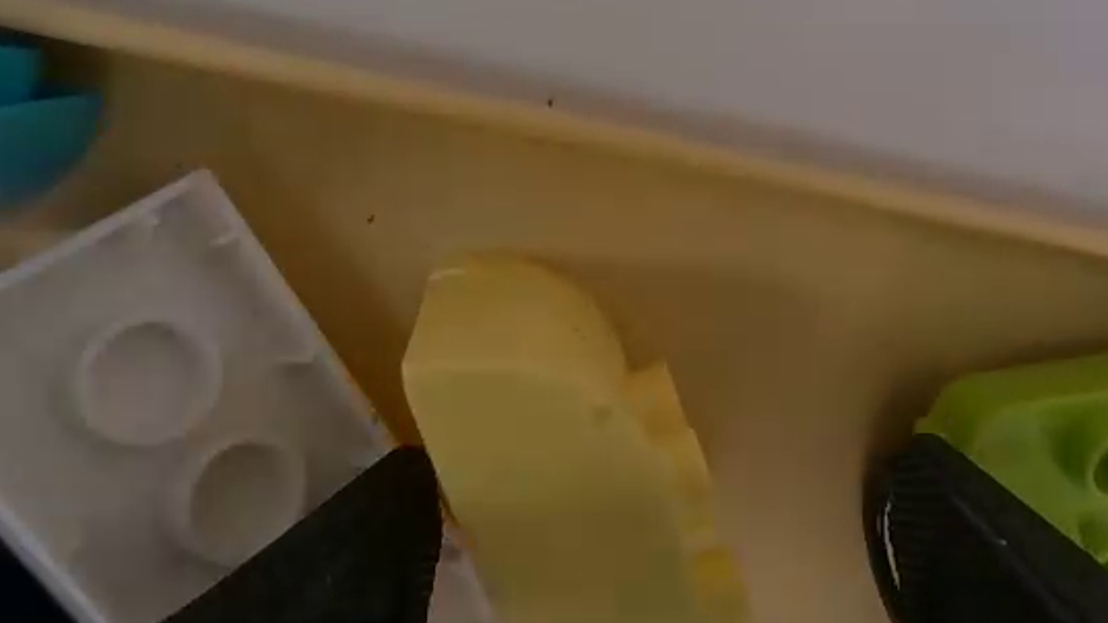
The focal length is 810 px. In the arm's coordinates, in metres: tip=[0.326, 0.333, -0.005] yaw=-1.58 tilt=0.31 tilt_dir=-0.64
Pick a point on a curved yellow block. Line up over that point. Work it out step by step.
Curved yellow block: pixel (568, 498)
Where the gripper would land: (669, 485)
Offset right in the picture ≈ -0.012 m
Offset up in the picture ≈ 0.007 m
Picture right, in the arm's axes = (cos(yaw), sin(yaw)) = (cos(-1.58), sin(-1.58)) = (-0.009, -1.000)
Picture up, in the arm's axes = (-sin(yaw), cos(yaw)) = (1.000, -0.009)
Move = offset right * picture right + offset up * picture up = -0.012 * (-0.009, -1.000) + 0.007 * (1.000, -0.009) = (0.007, 0.012) m
Target = tip + move = (0.326, 0.333) + (0.007, 0.012) = (0.333, 0.345) m
Length of the move = sqrt(0.007^2 + 0.012^2) = 0.014 m
Lined up before moving (within 0.02 m)? 0.014 < 0.02, so yes
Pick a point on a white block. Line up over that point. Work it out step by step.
White block: pixel (205, 403)
Where the gripper would land: (669, 485)
Offset right in the picture ≈ -0.051 m
Offset up in the picture ≈ 0.013 m
Picture right, in the arm's axes = (cos(yaw), sin(yaw)) = (cos(-1.58), sin(-1.58)) = (-0.009, -1.000)
Picture up, in the arm's axes = (-sin(yaw), cos(yaw)) = (1.000, -0.009)
Move = offset right * picture right + offset up * picture up = -0.051 * (-0.009, -1.000) + 0.013 * (1.000, -0.009) = (0.013, 0.051) m
Target = tip + move = (0.326, 0.333) + (0.013, 0.051) = (0.339, 0.384) m
Length of the move = sqrt(0.013^2 + 0.051^2) = 0.053 m
Lined up before moving (within 0.02 m)? 0.053 >= 0.02, so no
